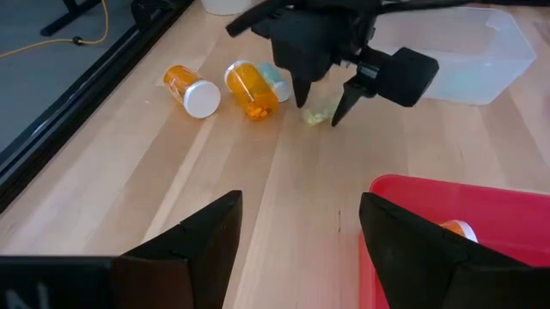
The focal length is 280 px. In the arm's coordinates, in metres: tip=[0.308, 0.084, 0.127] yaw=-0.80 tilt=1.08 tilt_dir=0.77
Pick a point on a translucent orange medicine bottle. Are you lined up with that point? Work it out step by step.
Translucent orange medicine bottle: at (249, 87)
Where the gripper would land if lowered straight down: (293, 303)
Offset right in the picture ≈ -0.044 m
Offset up in the picture ≈ 0.224 m
Picture right, in the arm's axes = (cos(yaw), sin(yaw)) = (cos(-0.80), sin(-0.80)) = (0.697, -0.717)
Picture up, in the arm's axes = (-sin(yaw), cos(yaw)) = (0.717, 0.697)
Move = offset right × picture right + offset up × picture up = -0.044 × (0.697, -0.717) + 0.224 × (0.717, 0.697) = (0.130, 0.188) m
New position = tip + move = (0.308, 0.084) + (0.130, 0.188) = (0.438, 0.272) m
Length of the move = √(0.130² + 0.188²) = 0.229 m
Lined up (within 0.02 m)? 0.229 ≥ 0.02, so no
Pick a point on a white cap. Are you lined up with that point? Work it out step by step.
White cap: at (203, 95)
Where the gripper would land if lowered straight down: (293, 303)
Offset right in the picture ≈ -0.098 m
Offset up in the picture ≈ 0.212 m
Picture right, in the arm's axes = (cos(yaw), sin(yaw)) = (cos(-0.80), sin(-0.80)) = (0.697, -0.717)
Picture up, in the arm's axes = (-sin(yaw), cos(yaw)) = (0.717, 0.697)
Move = offset right × picture right + offset up × picture up = -0.098 × (0.697, -0.717) + 0.212 × (0.717, 0.697) = (0.084, 0.218) m
New position = tip + move = (0.308, 0.084) + (0.084, 0.218) = (0.392, 0.302) m
Length of the move = √(0.084² + 0.218²) = 0.234 m
Lined up (within 0.02 m)? 0.234 ≥ 0.02, so no
